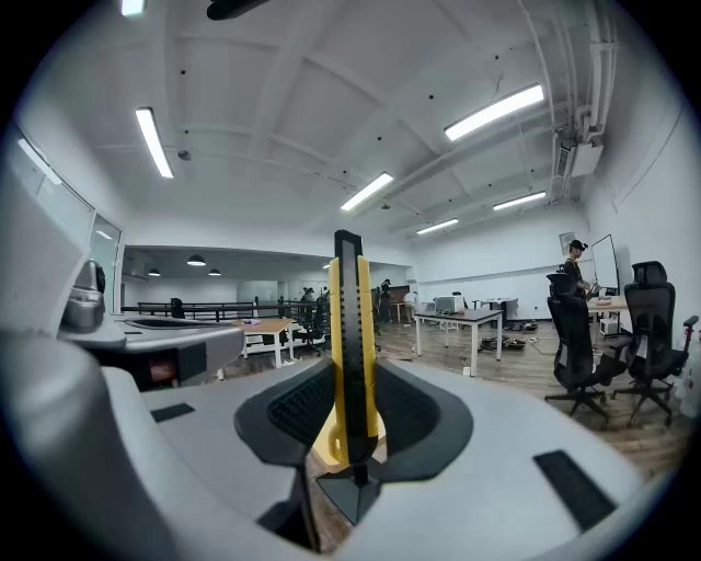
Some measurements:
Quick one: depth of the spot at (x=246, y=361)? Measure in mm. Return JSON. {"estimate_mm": 2359}
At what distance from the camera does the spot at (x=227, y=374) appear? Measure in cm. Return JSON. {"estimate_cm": 181.2}
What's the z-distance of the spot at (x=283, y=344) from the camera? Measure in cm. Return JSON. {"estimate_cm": 314.6}
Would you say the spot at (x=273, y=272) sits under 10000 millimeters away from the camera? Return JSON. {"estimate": true}
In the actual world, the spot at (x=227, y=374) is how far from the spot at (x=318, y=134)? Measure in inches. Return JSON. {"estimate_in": 150.9}
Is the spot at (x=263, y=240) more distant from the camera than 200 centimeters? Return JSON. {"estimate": true}
